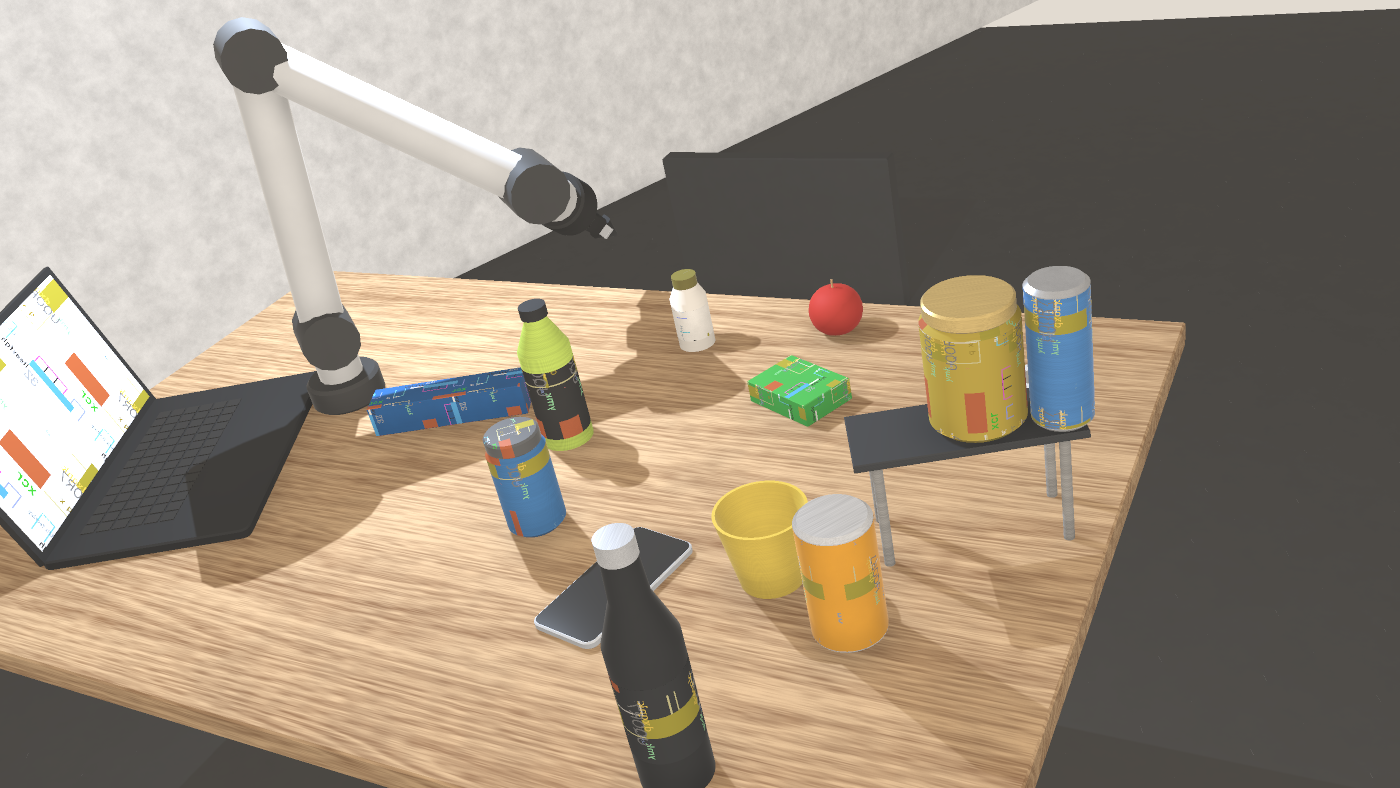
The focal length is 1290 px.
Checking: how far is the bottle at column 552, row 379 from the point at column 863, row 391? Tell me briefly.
Just about 0.34 m.

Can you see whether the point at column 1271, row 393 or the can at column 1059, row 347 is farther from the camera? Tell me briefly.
The point at column 1271, row 393 is the more distant one.

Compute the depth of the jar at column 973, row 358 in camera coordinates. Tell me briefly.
Somewhere near 1.05 m.

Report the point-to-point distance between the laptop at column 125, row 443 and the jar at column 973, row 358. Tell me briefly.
They're about 1.11 m apart.

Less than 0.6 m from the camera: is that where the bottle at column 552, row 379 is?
no

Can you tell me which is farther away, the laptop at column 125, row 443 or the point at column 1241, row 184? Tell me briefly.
The point at column 1241, row 184 is the farther one.

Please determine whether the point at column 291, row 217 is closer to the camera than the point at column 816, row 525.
no

